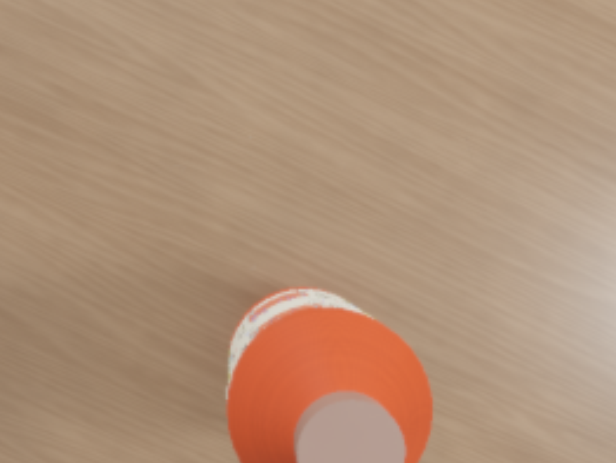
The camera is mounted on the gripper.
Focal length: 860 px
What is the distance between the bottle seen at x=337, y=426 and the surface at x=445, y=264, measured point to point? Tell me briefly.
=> Estimated: 18.4 centimetres.
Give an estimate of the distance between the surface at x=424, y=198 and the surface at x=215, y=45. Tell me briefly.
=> Just about 11.6 centimetres.
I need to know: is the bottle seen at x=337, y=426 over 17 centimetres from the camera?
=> Yes.
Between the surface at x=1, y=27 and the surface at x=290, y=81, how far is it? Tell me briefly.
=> Estimated: 13.0 centimetres.
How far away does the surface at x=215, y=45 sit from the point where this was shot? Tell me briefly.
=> Maybe 39.4 centimetres.
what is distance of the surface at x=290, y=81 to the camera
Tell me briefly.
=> It's about 39.7 centimetres away.
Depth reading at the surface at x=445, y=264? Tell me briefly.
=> About 40.3 centimetres.
